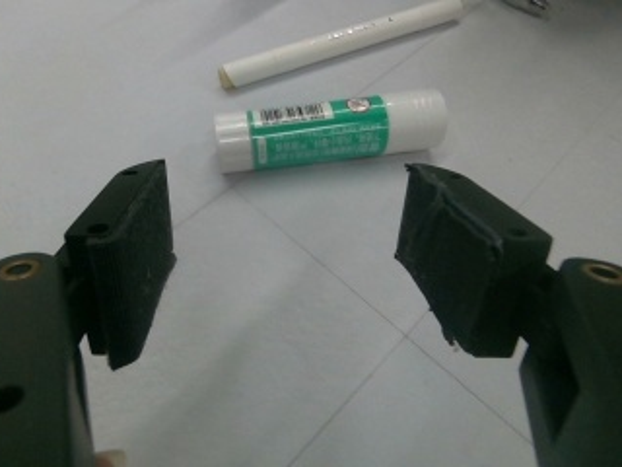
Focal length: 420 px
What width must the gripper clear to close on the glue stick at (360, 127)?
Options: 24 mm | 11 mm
24 mm
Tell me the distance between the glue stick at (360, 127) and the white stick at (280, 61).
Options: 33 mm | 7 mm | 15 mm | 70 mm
70 mm
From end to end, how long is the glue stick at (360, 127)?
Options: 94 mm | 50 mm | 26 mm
94 mm
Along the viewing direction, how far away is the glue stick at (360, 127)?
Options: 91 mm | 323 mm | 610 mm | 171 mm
171 mm
